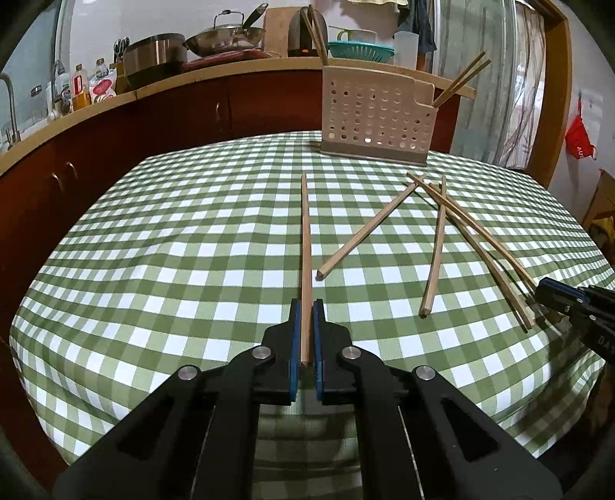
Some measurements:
Q: Which one is deeper in the image, the surface at <251, 384> or the surface at <409, 283>? Format: JSON
A: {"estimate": "surface at <409, 283>"}
Q: What's the z-distance of the surface at <431, 227> from the camera (inches)? Format: JSON
A: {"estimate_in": 8.5}
Q: Give the depth of the surface at <233, 280> relative to the camera. I need it in inches. Format: JSON
A: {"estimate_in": 6.5}
Q: Distance of the surface at <112, 283> from the lens (inches)? Format: JSON
A: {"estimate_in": 6.0}
Q: For my depth test, please say which of the surface at <249, 312> and the surface at <298, 247> is the farther object. Format: JSON
A: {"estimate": "surface at <298, 247>"}
